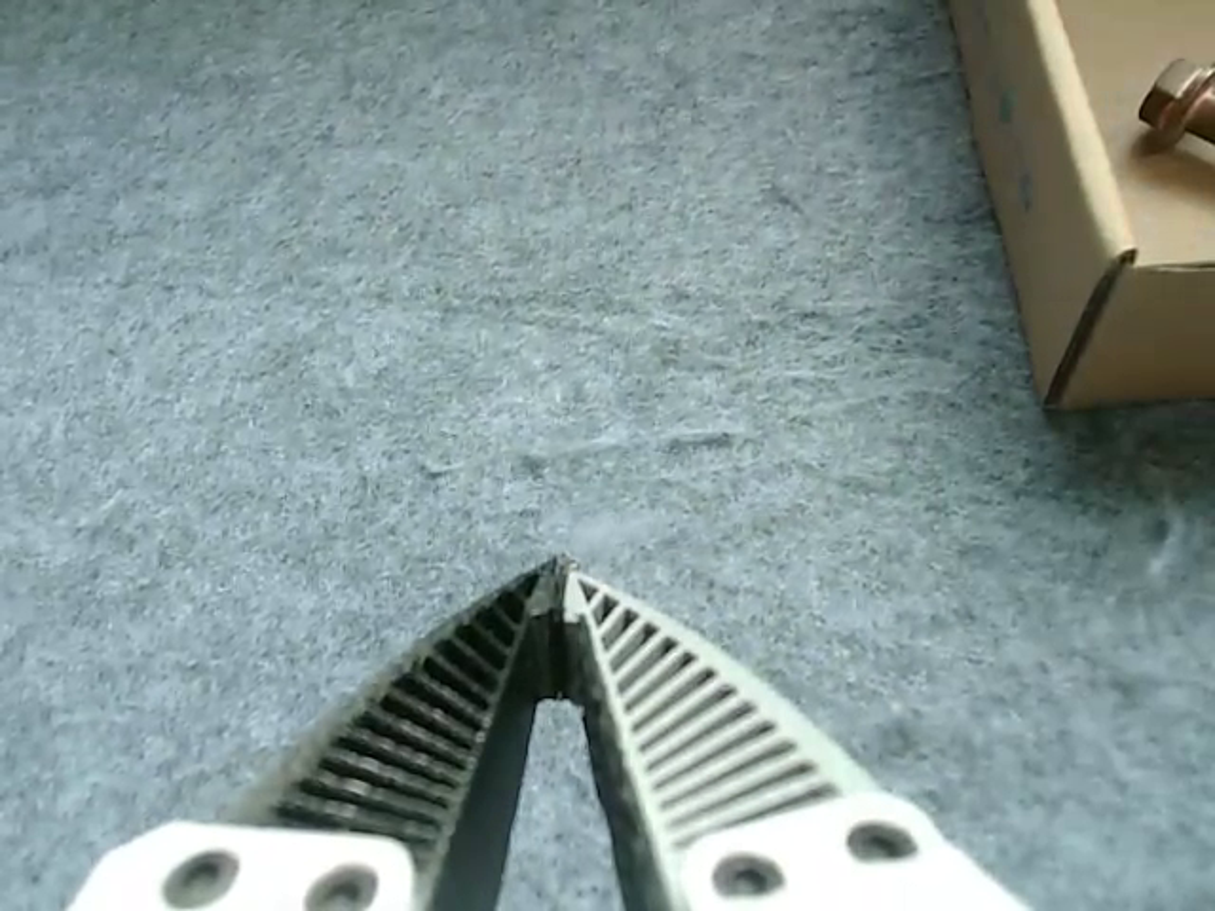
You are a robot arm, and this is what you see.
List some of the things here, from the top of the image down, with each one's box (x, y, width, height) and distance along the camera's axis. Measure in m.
1. brown cardboard box: [949, 0, 266, 408], 0.138 m
2. metal bolt: [1139, 59, 76, 89], 0.184 m

